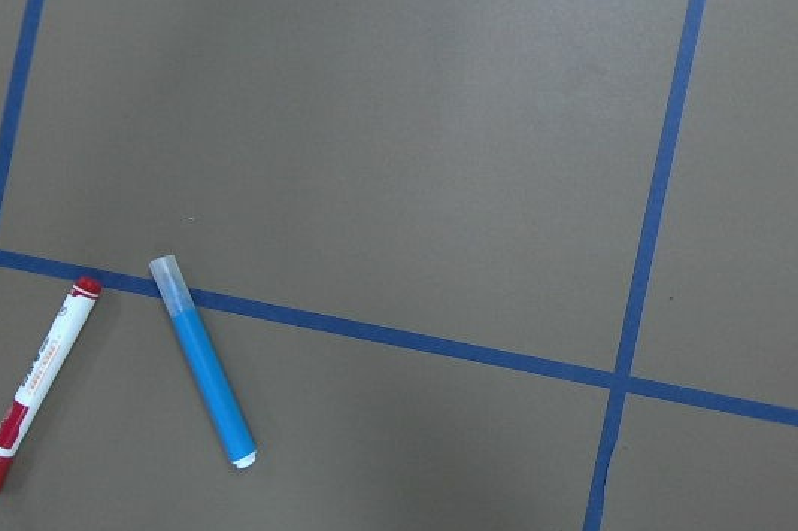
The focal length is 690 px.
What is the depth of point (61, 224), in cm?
41.9
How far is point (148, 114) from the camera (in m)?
0.422
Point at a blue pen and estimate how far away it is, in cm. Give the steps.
Position in the image: (199, 349)
Opposite edges: (159, 259), (248, 466)
Apparent size = √((248 − 159)² + (466 − 259)²) = 225 px
Real size ≈ 13.3 cm
Depth = focal length × real size / apparent size = 690 × 13.3 / 225 = 40.8 cm
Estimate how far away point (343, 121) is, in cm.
42.4
